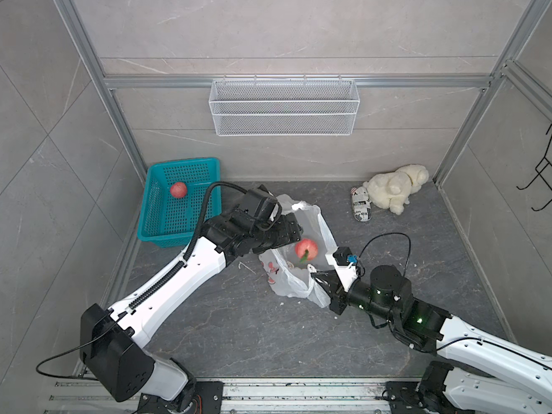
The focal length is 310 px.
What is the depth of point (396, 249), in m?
1.029
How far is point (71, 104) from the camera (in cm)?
82.8
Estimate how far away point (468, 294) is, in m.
0.934
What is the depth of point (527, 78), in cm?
81.5
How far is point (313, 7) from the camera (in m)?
0.797
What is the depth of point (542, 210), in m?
0.784
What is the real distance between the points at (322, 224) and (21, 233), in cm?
69.0
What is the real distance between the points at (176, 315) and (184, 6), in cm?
84.7
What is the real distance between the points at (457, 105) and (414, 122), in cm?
13.8
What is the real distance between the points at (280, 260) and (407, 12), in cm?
73.2
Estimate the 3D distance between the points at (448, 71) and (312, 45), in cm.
43.0
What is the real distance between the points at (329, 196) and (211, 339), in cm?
65.5
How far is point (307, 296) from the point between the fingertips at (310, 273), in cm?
5.8
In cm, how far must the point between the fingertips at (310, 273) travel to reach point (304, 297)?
6.5
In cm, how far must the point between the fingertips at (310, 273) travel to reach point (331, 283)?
7.8
